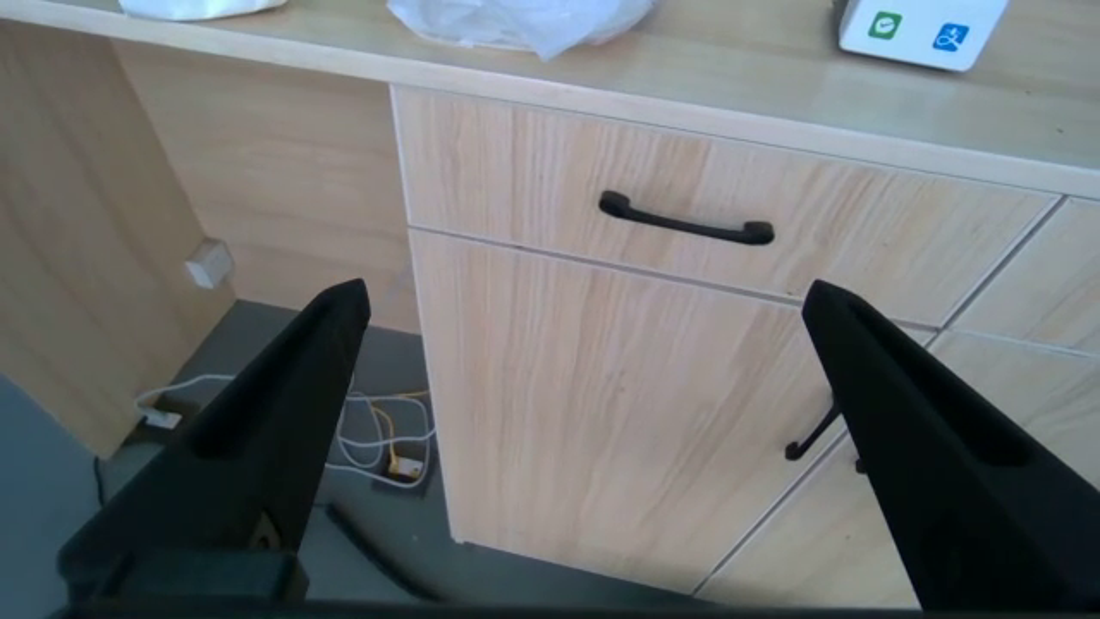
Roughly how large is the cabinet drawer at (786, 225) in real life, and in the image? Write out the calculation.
Physical size: about 41.4 cm
Edge pixels: (403, 160), (996, 261)
Apparent size = sqrt((996 - 403)^2 + (261 - 160)^2) = 602 px
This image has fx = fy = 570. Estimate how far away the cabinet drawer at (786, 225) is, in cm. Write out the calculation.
Depth = focal length * physical size / apparent size = 570 * 41.4 / 602 = 39.2 cm
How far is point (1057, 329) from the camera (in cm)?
40.9
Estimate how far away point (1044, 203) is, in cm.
34.3
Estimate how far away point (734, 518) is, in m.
0.719
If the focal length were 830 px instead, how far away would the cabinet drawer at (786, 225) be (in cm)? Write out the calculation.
Depth = focal length * physical size / apparent size = 830 * 41.4 / 602 = 57.1 cm
